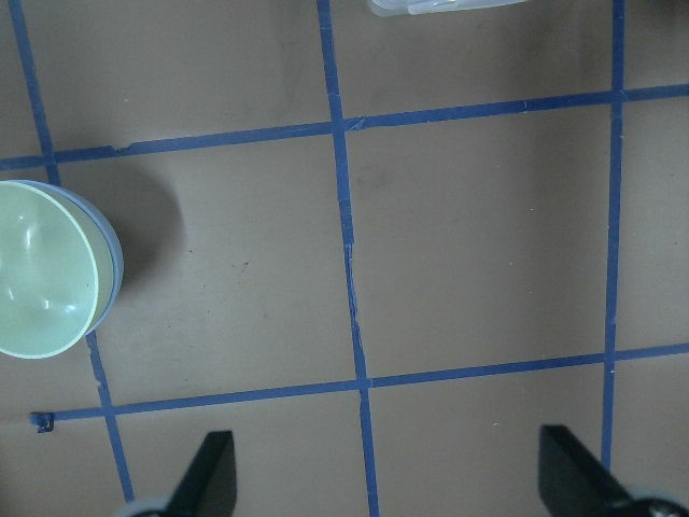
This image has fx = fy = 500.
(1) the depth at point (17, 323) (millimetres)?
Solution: 413
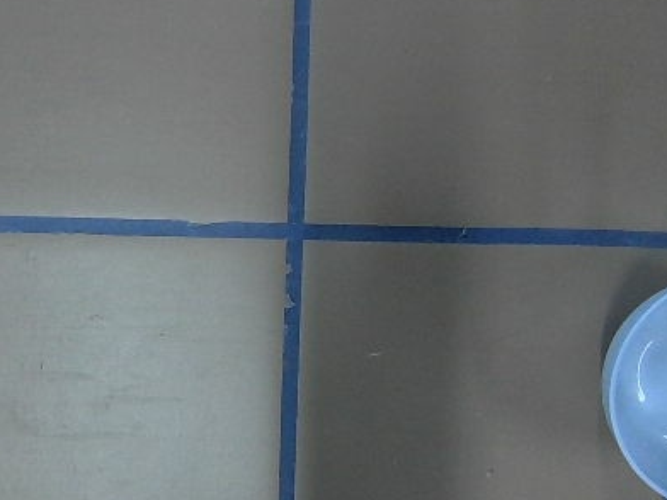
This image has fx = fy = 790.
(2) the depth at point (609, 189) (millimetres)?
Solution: 488
